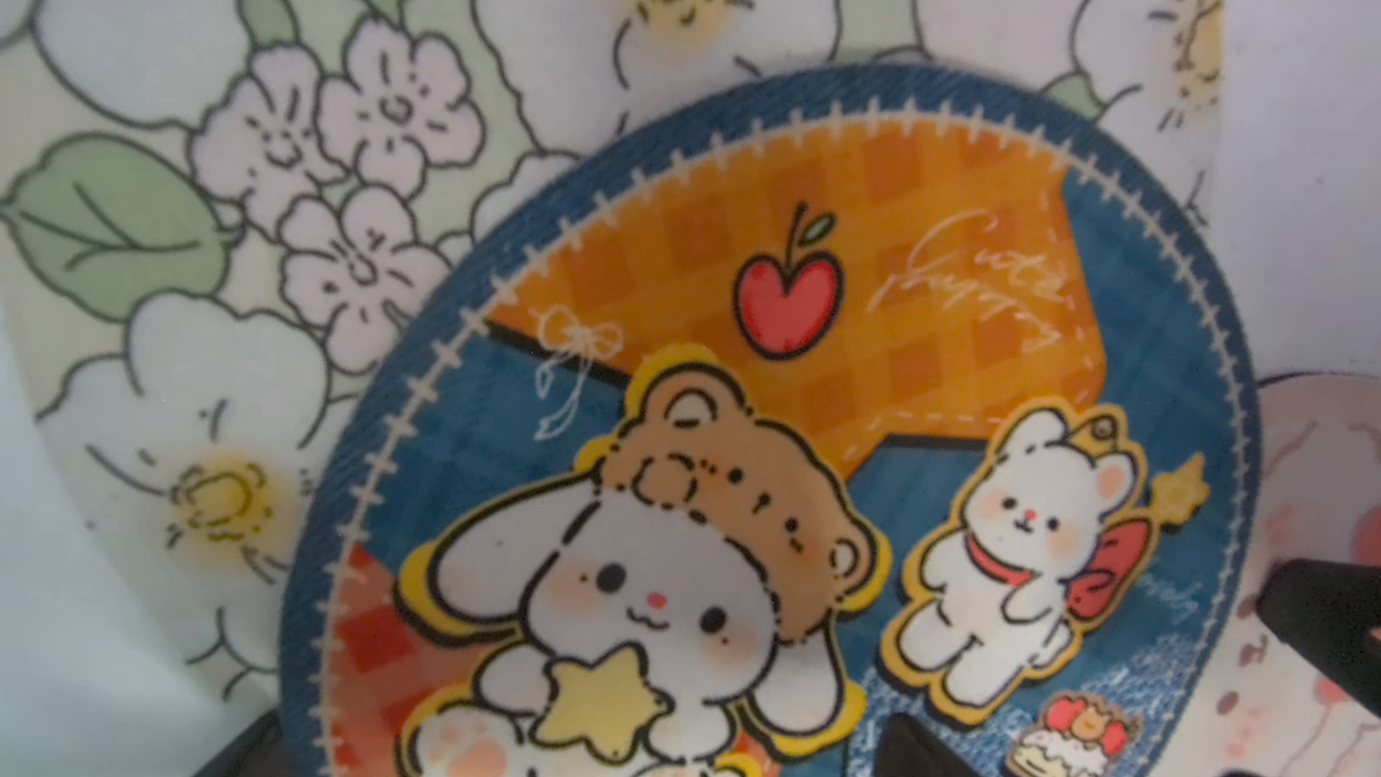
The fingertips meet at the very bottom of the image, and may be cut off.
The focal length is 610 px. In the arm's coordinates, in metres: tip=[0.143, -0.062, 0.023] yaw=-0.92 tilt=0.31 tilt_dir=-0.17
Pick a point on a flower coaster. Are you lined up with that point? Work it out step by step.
Flower coaster: at (304, 101)
Spot straight below the gripper: (594, 724)
Offset right in the image ≈ -0.033 m
Offset up in the image ≈ 0.087 m
Image right, in the arm's axes = (cos(yaw), sin(yaw)) = (cos(-0.92), sin(-0.92)) = (0.606, -0.796)
Image up, in the arm's axes = (-sin(yaw), cos(yaw)) = (0.796, 0.606)
Move = offset right · image right + offset up · image up = -0.033 · (0.606, -0.796) + 0.087 · (0.796, 0.606) = (0.049, 0.079) m
Target = tip + move = (0.143, -0.062) + (0.049, 0.079) = (0.192, 0.017) m
Distance to move = √(0.049² + 0.079²) = 0.093 m
Lined up (within 0.02 m)? 0.093 ≥ 0.02, so no
